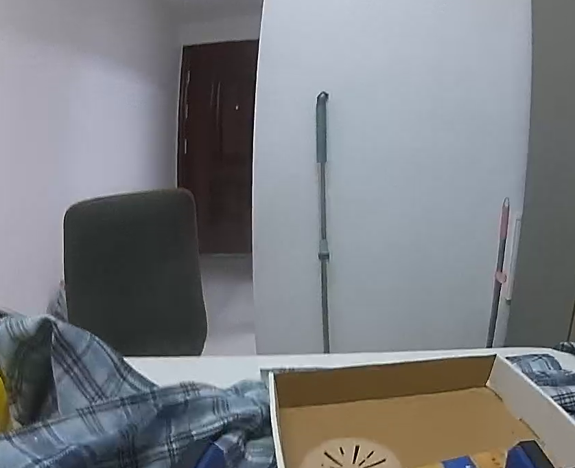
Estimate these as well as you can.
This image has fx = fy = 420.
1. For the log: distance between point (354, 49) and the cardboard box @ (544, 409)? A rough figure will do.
Just about 4 ft.
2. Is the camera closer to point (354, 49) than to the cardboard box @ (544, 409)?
No.
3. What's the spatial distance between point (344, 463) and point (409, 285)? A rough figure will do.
Estimated: 4 ft.
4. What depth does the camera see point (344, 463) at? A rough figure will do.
Maybe 1 ft.
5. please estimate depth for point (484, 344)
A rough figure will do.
Close to 5 ft.
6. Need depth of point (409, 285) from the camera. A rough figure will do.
Around 5 ft.
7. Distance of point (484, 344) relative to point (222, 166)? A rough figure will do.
10 ft or so.
